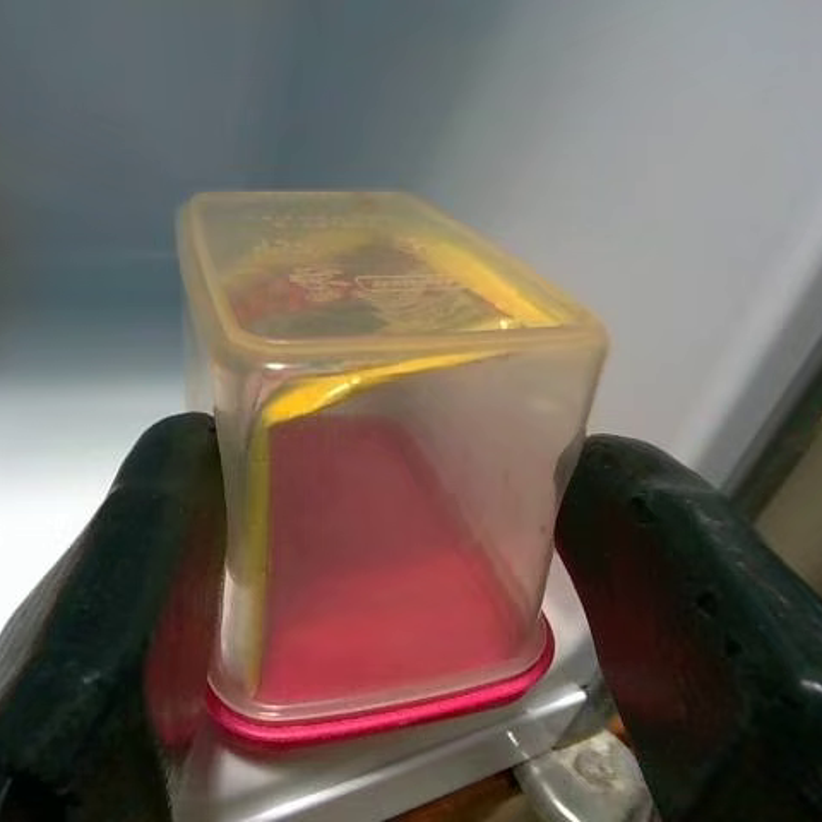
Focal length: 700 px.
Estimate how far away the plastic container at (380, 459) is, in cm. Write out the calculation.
Physical size ≈ 4.5 cm
Edges: (224, 470), (578, 447)
Size in the image = √((578 - 224)² + (470 - 447)²) = 355 px
Distance = focal length × physical size / size in the image = 700 × 4.5 / 355 = 8.9 cm
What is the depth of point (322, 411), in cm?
8.1
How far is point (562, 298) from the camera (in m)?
0.100
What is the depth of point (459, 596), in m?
0.098
